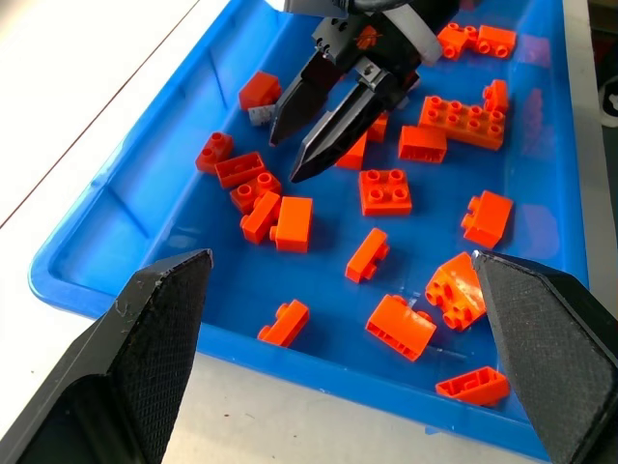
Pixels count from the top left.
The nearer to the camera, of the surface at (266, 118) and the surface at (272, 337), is the surface at (272, 337).
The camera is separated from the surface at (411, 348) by 17.8cm.
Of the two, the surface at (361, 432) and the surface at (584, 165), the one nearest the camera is the surface at (361, 432).
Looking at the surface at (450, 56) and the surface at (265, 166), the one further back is the surface at (450, 56).
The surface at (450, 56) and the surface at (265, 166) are 19.2cm apart.
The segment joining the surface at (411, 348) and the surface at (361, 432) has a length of 4.5cm.
